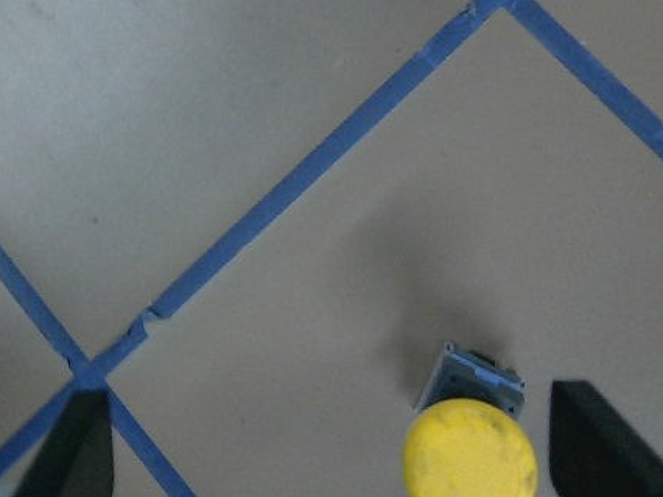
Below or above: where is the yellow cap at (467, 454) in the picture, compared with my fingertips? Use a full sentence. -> The yellow cap at (467, 454) appears below the fingertips in the picture.
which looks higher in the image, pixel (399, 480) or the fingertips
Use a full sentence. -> In the image, the fingertips appear higher than pixel (399, 480).
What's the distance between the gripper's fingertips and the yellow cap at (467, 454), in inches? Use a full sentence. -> The straight-line distance between the gripper tips and the yellow cap at (467, 454) is 3.3 in.
